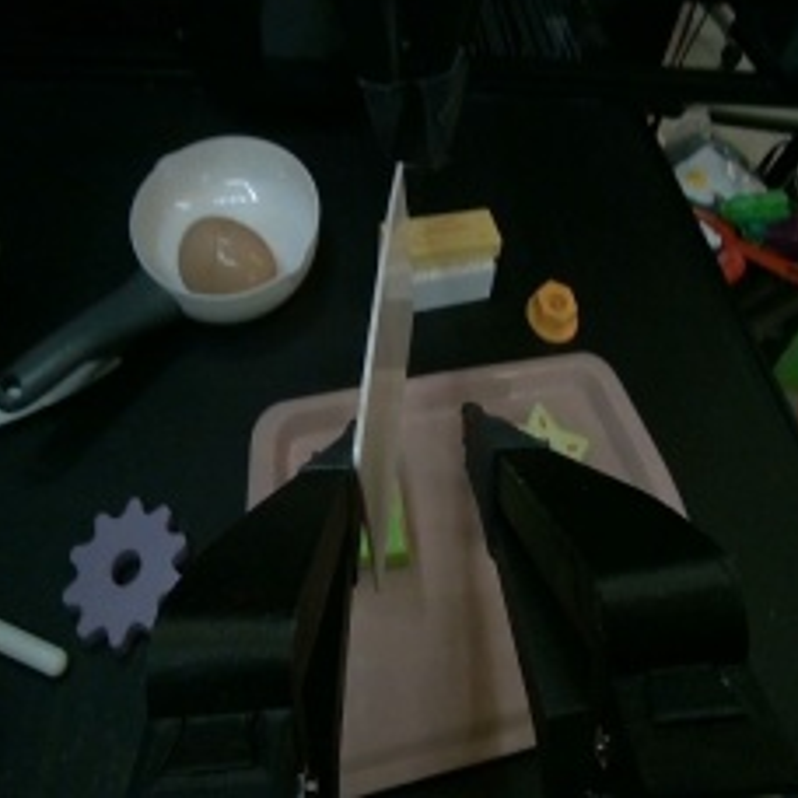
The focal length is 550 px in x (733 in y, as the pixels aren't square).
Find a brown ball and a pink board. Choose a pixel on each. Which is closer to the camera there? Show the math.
Brown ball: pixel (229, 225), depth: about 33.9 cm
Pink board: pixel (435, 673), depth: about 25.4 cm
Depths: 25.4 < 33.9
Closer: pink board
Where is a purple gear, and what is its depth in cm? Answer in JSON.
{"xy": [124, 568], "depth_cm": 26.9}
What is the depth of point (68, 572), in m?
0.265
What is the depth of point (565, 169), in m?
0.447
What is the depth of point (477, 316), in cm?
36.5
